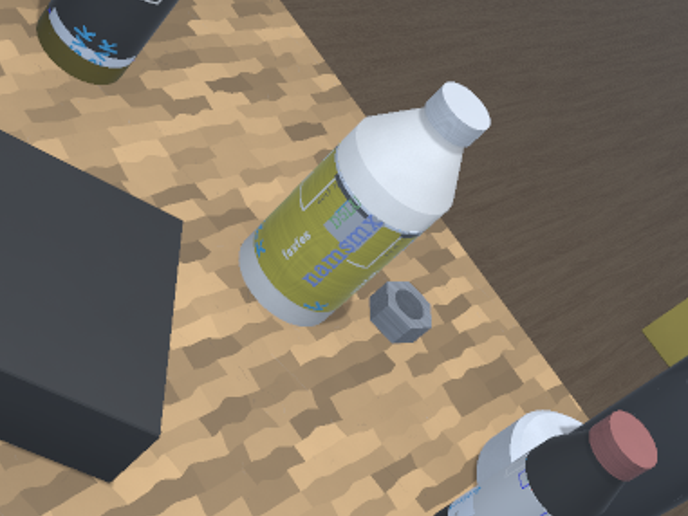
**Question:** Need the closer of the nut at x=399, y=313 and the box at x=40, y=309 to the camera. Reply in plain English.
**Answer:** Comparing how far the nut at x=399, y=313 and the box at x=40, y=309 are from the camera, the nearer is the box.

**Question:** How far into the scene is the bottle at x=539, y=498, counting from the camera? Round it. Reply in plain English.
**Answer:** The distance between the camera and the bottle at x=539, y=498 comes out to 24 in.

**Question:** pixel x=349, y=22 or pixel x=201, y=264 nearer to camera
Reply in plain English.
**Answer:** Looking at pixel x=349, y=22 and pixel x=201, y=264, the camera sits closer to pixel x=201, y=264.

